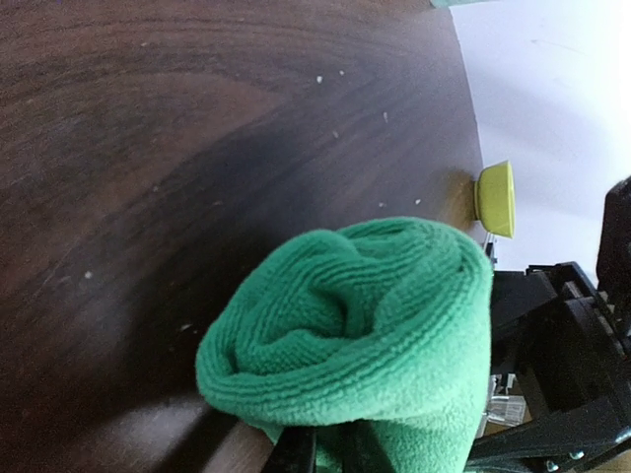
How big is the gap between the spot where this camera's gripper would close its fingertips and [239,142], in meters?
0.090

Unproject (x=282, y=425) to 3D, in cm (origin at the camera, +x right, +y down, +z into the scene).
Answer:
(-1.1, 4.6, 7.6)

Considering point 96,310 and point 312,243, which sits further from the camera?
point 312,243

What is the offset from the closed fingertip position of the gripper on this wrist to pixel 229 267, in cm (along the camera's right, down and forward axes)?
(-2.9, -4.7, 0.3)

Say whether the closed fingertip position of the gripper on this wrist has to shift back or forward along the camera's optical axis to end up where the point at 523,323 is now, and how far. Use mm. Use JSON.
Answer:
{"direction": "forward", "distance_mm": 42}

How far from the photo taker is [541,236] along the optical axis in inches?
22.16

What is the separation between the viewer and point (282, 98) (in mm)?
114

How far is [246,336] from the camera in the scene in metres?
0.077

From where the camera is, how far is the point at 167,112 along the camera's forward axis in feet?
0.252

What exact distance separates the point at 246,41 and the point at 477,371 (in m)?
0.125

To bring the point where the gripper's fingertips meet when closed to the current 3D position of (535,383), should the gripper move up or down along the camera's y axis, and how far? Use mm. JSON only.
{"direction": "down", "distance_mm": 20}

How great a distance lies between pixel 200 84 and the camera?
0.277ft

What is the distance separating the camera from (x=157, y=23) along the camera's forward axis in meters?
0.070

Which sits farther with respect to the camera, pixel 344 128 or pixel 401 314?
pixel 344 128

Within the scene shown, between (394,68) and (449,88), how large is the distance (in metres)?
0.176

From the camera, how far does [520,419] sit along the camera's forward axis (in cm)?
62.3

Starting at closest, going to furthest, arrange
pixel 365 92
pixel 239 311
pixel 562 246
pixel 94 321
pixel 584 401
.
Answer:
1. pixel 94 321
2. pixel 239 311
3. pixel 584 401
4. pixel 365 92
5. pixel 562 246

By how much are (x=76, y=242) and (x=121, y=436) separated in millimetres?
49

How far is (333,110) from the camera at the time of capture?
14.1cm

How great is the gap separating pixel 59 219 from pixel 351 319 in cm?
7.1

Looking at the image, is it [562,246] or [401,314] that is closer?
[401,314]

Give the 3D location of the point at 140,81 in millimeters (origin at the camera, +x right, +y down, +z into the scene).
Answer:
(-47, -42, 69)

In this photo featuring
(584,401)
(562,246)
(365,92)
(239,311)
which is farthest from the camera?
(562,246)

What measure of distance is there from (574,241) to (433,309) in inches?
26.11

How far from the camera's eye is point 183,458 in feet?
0.255

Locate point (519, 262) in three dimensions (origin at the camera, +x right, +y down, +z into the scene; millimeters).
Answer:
(409, 34, 614)

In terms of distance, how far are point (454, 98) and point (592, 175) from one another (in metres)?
0.353
